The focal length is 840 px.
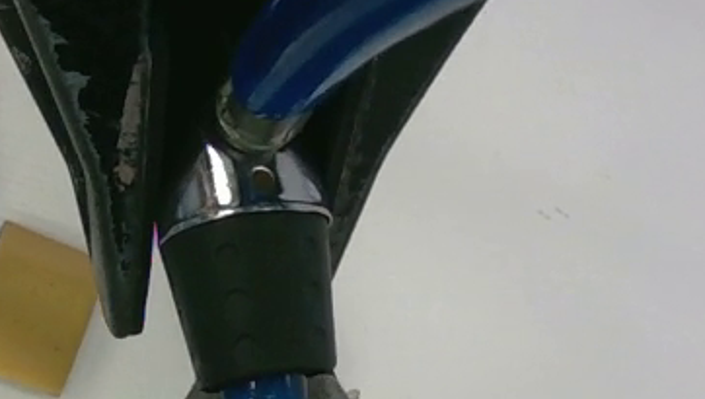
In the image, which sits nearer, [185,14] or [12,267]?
[185,14]

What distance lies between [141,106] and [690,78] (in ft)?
2.042

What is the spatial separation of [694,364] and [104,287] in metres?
0.577

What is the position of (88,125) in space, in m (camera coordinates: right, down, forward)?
(-0.033, -0.009, 0.103)

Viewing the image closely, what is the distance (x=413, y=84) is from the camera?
0.387 feet

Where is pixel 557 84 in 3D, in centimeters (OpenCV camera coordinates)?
(13.4, -7.4, 58.0)

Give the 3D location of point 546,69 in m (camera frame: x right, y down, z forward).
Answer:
(0.125, -0.083, 0.575)

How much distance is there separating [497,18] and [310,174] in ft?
1.531

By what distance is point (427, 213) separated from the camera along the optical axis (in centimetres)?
50.6

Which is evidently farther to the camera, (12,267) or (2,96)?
(2,96)

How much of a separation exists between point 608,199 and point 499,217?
100mm

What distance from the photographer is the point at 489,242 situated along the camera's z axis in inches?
20.83

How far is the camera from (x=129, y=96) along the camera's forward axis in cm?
10.1

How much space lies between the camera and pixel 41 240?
367 mm

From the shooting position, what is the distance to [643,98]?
625mm

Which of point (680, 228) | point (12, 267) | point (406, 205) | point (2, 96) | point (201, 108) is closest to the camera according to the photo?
point (201, 108)

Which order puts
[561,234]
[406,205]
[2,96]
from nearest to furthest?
1. [2,96]
2. [406,205]
3. [561,234]

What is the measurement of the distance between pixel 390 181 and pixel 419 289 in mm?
64

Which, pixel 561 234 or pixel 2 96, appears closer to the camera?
pixel 2 96

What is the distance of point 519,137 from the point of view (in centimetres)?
55.4

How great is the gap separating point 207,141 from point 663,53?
1.944 ft

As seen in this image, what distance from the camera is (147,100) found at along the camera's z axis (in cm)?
10.3

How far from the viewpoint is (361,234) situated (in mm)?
478
